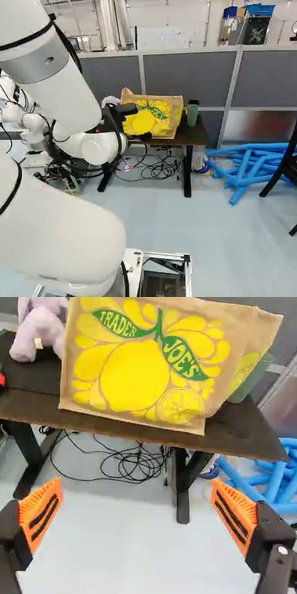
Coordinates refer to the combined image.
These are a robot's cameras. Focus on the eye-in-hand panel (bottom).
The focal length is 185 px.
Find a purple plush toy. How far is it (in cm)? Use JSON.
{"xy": [39, 323], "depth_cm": 62.0}
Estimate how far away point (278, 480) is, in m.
1.121
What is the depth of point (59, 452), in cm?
120.7
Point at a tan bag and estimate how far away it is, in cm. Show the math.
Pixel: (138, 360)
Edge pixels: (65, 326), (239, 384)
Span in pixels = sqrt((239 - 65)^2 + (384 - 326)^2) = 183 px
Physical span ≈ 44.1 cm
Depth = focal length * physical span / span in pixels = 185 * 44.1 / 183 = 44.6 cm
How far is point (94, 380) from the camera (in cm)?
48.6
